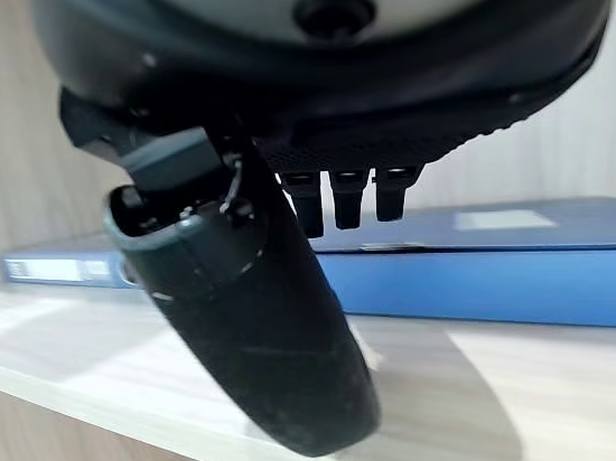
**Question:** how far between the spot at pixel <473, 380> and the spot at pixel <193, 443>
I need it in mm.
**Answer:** 113 mm

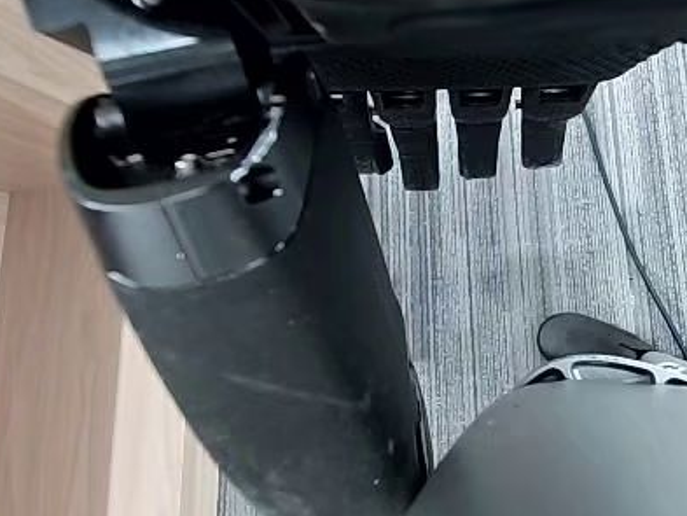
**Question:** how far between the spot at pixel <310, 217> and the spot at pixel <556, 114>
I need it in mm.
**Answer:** 77 mm

